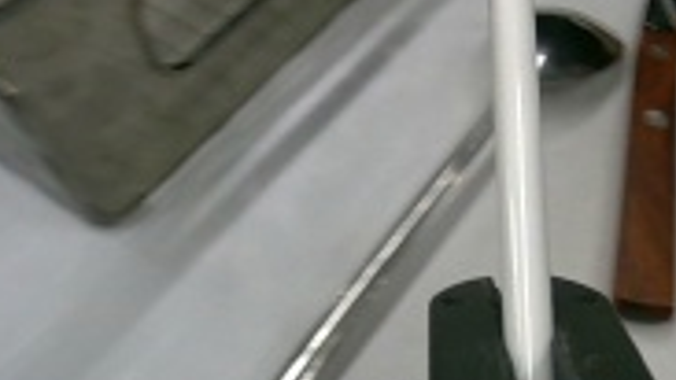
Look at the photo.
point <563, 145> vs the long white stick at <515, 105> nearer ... The long white stick at <515, 105>.
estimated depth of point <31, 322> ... 22 centimeters.
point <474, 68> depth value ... 25 centimeters.
